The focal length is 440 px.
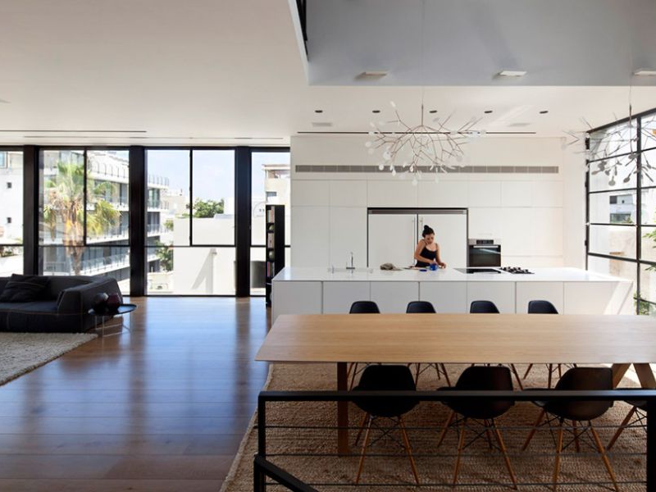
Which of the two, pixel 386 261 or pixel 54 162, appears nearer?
pixel 386 261

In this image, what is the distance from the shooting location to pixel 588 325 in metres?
3.60

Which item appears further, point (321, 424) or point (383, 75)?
point (383, 75)

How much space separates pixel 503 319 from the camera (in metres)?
3.87

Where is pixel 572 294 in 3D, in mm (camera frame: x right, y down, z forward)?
(3041, 606, 5415)

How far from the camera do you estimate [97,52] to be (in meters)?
4.09

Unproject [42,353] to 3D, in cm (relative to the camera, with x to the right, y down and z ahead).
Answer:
(-340, 128, 538)

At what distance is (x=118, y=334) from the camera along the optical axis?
20.9 feet

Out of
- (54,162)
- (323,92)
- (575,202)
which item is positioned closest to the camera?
(323,92)

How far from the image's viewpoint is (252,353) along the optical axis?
5.42m

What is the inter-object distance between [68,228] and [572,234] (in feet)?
32.2

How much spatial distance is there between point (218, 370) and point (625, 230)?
19.7 feet

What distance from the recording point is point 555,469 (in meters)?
2.54

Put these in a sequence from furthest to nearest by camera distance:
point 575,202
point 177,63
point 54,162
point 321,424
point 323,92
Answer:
point 54,162 → point 575,202 → point 323,92 → point 177,63 → point 321,424

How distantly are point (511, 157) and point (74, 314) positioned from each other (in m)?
7.44

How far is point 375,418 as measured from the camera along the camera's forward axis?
355 cm

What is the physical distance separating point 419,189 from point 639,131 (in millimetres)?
3314

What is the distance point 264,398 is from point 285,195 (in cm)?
796

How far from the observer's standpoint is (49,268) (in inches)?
372

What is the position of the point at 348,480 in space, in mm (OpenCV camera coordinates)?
(132, 1461, 2763)

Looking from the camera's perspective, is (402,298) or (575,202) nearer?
(402,298)

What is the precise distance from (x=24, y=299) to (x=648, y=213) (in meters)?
9.19

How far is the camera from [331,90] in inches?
202
